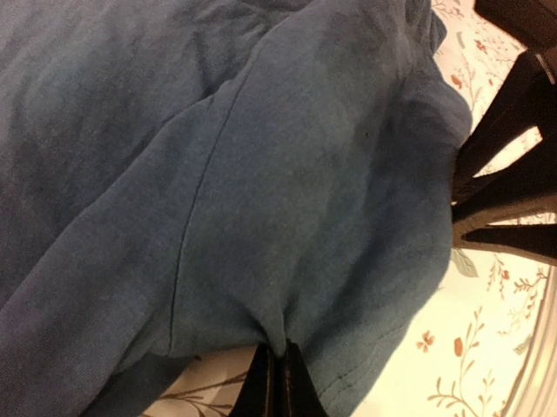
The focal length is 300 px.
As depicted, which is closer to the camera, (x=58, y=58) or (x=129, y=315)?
(x=129, y=315)

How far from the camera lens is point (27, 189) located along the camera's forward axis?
8.1cm

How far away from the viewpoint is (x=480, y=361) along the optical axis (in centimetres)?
12.1

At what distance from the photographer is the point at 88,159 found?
91mm

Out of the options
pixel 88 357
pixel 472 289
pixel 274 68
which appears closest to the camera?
pixel 88 357

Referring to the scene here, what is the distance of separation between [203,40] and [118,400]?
0.474ft

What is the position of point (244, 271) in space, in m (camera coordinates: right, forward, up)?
(-0.008, 0.080, -0.018)

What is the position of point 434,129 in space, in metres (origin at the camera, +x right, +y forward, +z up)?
(0.071, 0.118, 0.034)

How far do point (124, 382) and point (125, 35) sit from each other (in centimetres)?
13.8

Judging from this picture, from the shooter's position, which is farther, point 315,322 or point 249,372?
point 315,322

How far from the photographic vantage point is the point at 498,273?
0.14 m

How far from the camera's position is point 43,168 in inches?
3.33

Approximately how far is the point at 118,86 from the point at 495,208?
145mm

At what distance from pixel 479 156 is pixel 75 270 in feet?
0.48

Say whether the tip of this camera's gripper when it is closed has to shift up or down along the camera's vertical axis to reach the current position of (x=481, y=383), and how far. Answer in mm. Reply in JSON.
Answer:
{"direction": "down", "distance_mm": 49}

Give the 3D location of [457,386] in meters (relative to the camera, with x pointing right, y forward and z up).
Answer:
(0.094, 0.114, -0.094)

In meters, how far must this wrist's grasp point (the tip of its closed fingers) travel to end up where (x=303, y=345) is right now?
0.01

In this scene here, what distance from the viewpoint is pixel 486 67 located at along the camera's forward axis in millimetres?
198

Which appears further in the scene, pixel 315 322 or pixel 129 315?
pixel 315 322

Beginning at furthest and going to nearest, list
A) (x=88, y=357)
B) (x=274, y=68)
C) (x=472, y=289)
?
(x=472, y=289)
(x=274, y=68)
(x=88, y=357)

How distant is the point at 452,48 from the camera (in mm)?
186

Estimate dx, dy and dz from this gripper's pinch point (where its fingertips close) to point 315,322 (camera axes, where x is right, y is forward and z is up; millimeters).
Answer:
(13, 3, 11)

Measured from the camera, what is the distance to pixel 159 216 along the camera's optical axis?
77 millimetres

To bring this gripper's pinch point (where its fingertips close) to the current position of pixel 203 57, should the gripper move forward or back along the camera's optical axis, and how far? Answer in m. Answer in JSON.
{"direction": "forward", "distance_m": 0.021}

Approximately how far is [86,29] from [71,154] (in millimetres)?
68

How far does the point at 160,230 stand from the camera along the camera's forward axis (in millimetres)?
77

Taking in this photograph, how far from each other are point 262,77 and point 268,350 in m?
0.09
